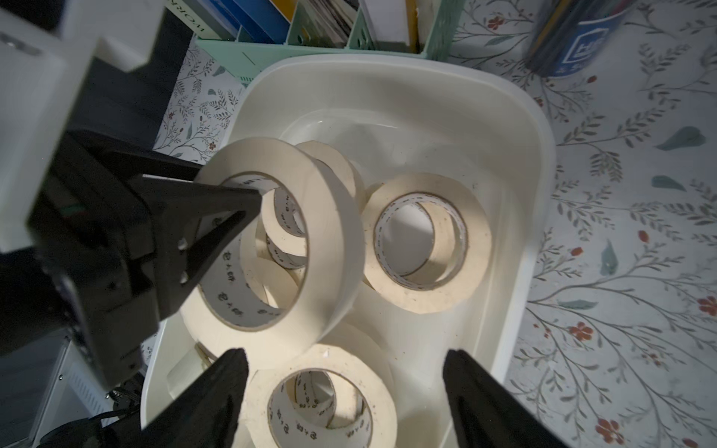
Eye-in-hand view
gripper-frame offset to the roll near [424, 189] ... Right: 6.8 centimeters, then up: 0.9 centimeters, then forward: 15.5 centimeters
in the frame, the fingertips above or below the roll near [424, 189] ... Below
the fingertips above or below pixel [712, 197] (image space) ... Below
